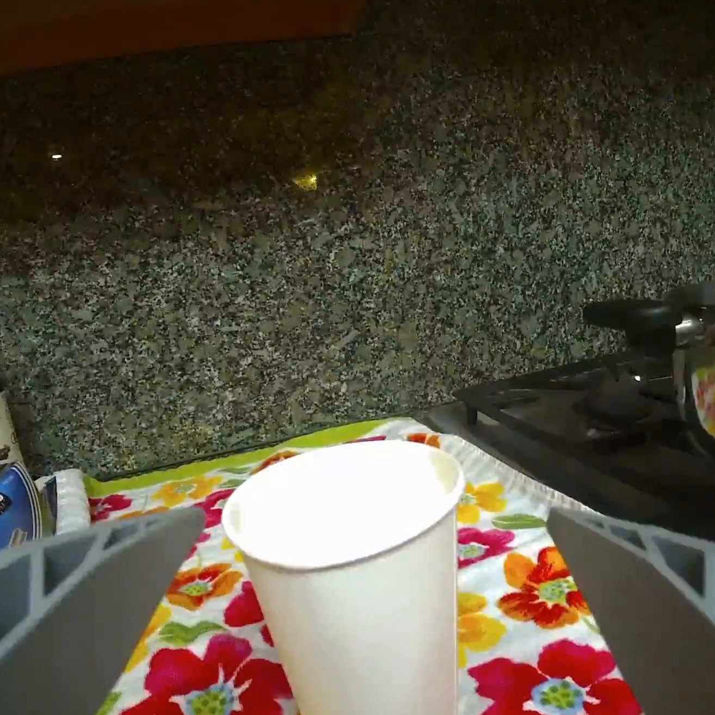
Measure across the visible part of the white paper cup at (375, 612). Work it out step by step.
True size ≈ 6.3 cm
Edges: (263, 608), (455, 615)
Apparent size = sqrt((455 - 263)^2 + (615 - 608)^2) = 192 px
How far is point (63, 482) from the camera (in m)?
0.426
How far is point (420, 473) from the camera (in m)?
0.204
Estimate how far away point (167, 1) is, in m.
0.446
